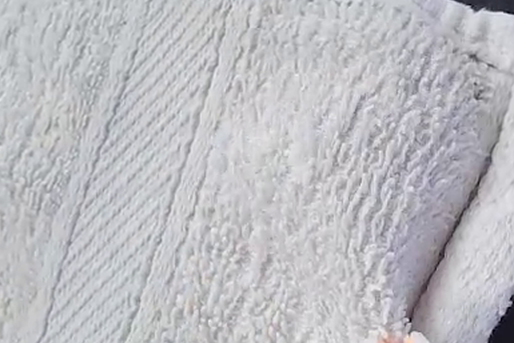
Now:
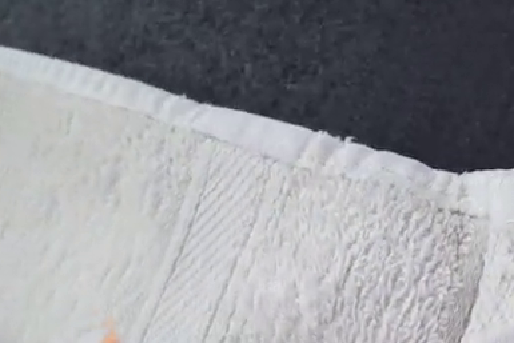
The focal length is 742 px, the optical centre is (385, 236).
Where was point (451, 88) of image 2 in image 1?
out of view
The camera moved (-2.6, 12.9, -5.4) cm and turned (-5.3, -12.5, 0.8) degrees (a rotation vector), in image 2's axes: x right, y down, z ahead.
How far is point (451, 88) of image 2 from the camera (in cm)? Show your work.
In image 1: out of view, so can't triangulate
Estimated depth ≈ 18.3 cm
